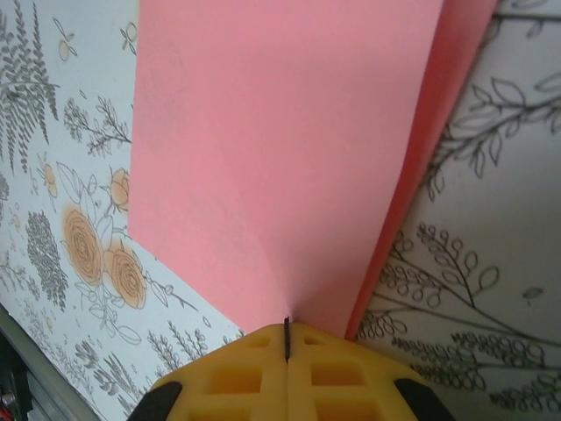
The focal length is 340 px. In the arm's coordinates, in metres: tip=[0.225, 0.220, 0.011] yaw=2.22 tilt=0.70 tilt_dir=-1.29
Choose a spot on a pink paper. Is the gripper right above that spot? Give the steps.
Pink paper: pixel (275, 105)
Spot straight below the gripper: (292, 336)
Offset right in the image ~ -0.001 m
Offset up in the image ~ 0.061 m
Image right, in the arm's axes = (cos(yaw), sin(yaw)) = (cos(2.22), sin(2.22)) = (-0.605, 0.797)
Image up, in the arm's axes = (-sin(yaw), cos(yaw)) = (-0.797, -0.605)
Move = offset right * image right + offset up * image up = -0.001 * (-0.605, 0.797) + 0.061 * (-0.797, -0.605) = (-0.048, -0.038) m
Goal = tip + move = (0.225, 0.220) + (-0.048, -0.038) = (0.177, 0.182) m
Length of the move = sqrt((-0.048)**2 + (-0.038)**2) = 0.061 m
Lined up (within 0.02 m)? 0.061 >= 0.02, so no
